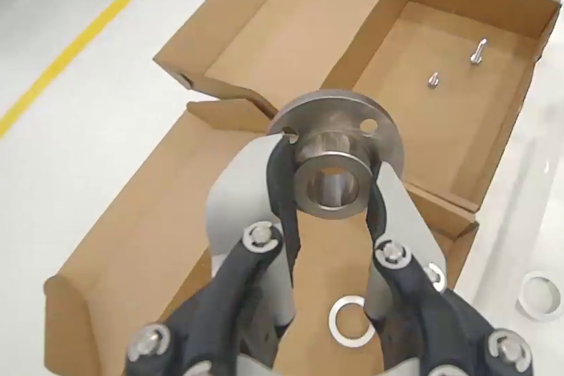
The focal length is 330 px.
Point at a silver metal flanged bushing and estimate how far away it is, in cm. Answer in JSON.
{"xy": [342, 133], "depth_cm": 11.8}
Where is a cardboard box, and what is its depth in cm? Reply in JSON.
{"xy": [324, 5], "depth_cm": 47.8}
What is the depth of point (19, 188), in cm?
131.2
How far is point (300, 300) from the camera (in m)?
0.364
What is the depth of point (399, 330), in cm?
8.0
